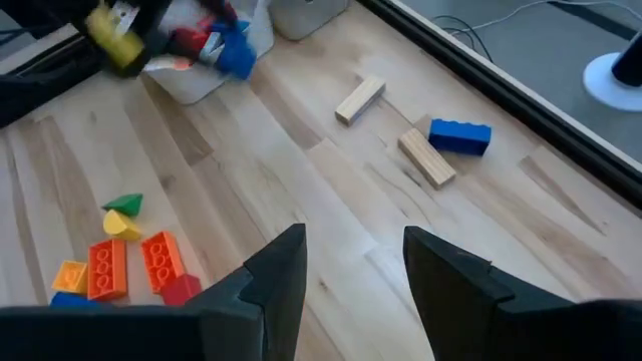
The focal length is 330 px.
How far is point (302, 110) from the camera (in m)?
0.45
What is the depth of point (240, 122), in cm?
45.4
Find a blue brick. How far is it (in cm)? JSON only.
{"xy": [455, 136], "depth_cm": 35.7}
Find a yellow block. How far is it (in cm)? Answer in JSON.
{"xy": [118, 226], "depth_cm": 37.8}
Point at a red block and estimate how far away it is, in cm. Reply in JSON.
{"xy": [182, 289], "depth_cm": 33.4}
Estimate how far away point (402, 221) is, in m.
0.36
